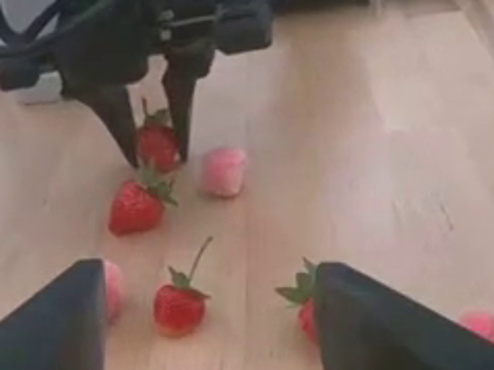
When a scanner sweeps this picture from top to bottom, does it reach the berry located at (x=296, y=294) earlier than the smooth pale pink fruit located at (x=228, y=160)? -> no
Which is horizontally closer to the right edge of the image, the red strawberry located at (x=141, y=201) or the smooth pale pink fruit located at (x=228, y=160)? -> the smooth pale pink fruit
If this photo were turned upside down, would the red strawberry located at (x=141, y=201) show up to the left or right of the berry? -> right
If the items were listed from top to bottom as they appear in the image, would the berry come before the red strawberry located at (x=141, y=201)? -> no
